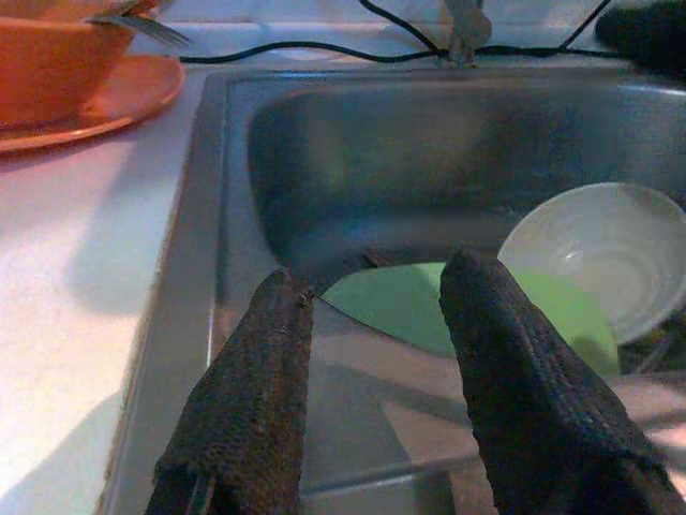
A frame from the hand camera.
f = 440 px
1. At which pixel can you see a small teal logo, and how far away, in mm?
There isn't a small teal logo in this view.
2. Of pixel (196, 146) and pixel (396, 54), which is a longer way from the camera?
The farther one is pixel (396, 54).
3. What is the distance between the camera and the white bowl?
It's 404 mm away.
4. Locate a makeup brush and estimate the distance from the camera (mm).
I don't see any makeup brush in this image.
